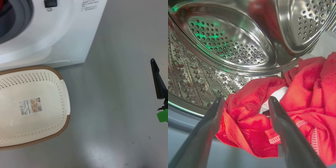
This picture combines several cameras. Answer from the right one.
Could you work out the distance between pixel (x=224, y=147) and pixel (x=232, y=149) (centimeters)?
about 1.0cm
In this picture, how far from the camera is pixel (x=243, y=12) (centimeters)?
about 33.7cm
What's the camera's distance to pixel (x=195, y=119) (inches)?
about 6.7in
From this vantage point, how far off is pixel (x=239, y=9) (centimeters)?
about 33.2cm
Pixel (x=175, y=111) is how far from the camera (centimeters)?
about 16.5cm
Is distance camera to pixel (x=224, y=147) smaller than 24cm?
yes
